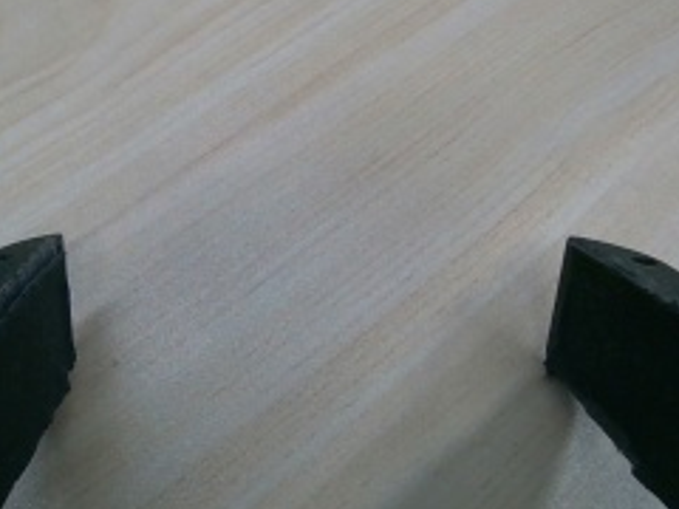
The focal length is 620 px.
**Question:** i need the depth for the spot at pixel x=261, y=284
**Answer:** roughly 4.7 inches

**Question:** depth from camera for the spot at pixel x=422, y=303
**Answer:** roughly 4.7 inches

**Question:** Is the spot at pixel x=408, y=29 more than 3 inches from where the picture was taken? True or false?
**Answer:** true

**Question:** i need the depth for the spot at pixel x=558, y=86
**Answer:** roughly 5.8 inches

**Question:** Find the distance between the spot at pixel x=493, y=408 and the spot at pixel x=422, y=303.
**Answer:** roughly 0.9 inches

